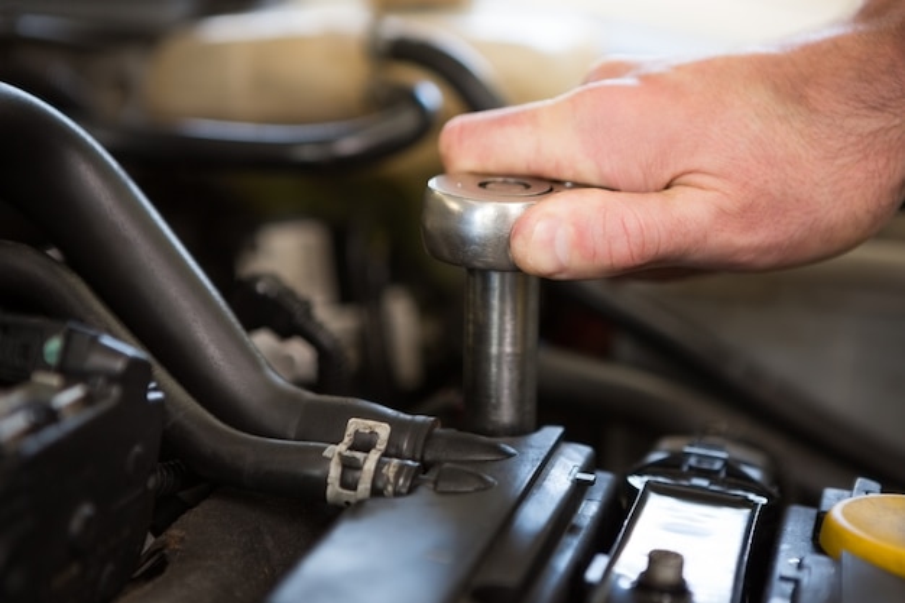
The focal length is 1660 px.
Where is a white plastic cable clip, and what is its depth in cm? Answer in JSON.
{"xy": [356, 460], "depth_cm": 42.9}
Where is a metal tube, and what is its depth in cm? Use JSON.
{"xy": [500, 352], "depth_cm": 46.7}
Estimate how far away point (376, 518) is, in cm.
40.7
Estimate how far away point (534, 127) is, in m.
0.509
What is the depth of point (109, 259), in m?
0.465
